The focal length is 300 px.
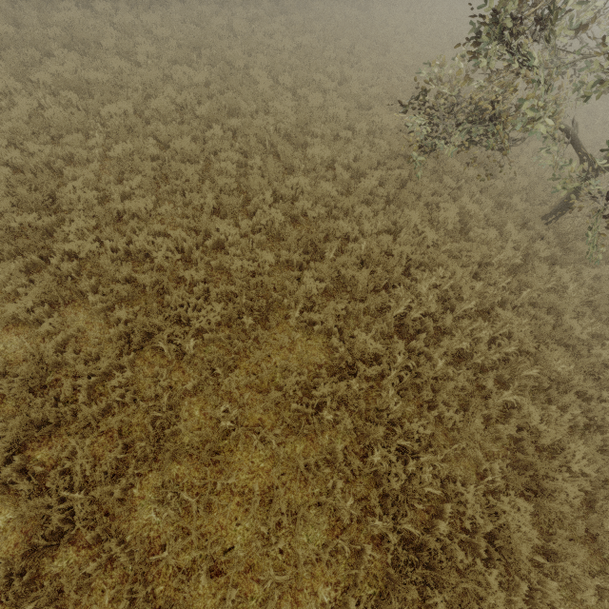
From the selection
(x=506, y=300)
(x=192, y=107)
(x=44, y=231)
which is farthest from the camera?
(x=192, y=107)

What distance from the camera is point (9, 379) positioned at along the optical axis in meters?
4.70

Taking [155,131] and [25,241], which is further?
[155,131]

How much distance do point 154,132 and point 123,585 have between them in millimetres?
10036

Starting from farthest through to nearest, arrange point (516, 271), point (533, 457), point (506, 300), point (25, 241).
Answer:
point (516, 271), point (506, 300), point (25, 241), point (533, 457)

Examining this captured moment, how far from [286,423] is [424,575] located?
106 inches

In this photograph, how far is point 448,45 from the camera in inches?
694

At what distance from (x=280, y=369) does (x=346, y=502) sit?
2331 mm

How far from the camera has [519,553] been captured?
443 centimetres

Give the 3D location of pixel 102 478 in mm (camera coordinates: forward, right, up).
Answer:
(4066, -2700, -2319)

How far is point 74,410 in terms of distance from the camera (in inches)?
192

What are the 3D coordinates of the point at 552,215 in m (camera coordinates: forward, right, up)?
(9.38, 7.64, 2.74)

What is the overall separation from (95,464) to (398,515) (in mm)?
4656

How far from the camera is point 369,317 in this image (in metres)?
6.67

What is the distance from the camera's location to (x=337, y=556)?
14.6 feet

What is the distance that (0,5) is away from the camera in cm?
1098

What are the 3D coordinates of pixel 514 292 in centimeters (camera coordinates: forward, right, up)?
(787, 542, 31)

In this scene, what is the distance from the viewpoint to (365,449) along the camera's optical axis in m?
4.81

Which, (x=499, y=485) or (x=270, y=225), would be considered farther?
(x=270, y=225)

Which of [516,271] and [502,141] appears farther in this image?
[516,271]

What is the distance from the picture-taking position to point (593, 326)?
703 centimetres

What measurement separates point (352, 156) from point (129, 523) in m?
10.3

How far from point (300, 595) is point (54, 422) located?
14.1 ft
